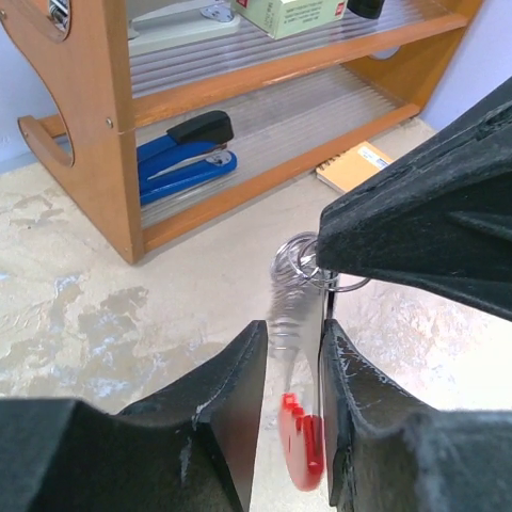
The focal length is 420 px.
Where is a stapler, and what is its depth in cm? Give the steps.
Location: (187, 157)
Edges: (172, 127), (194, 185)
Size in pixels = sqrt((194 - 172)^2 + (185 - 127)^2) = 62 px
Actual size: about 6.0 cm
Distance from the camera = focal length * actual size / size in pixels = 420 * 6.0 / 62 = 40.6 cm
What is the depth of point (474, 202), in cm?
9.3
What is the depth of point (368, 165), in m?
0.535
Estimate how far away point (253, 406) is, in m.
0.109
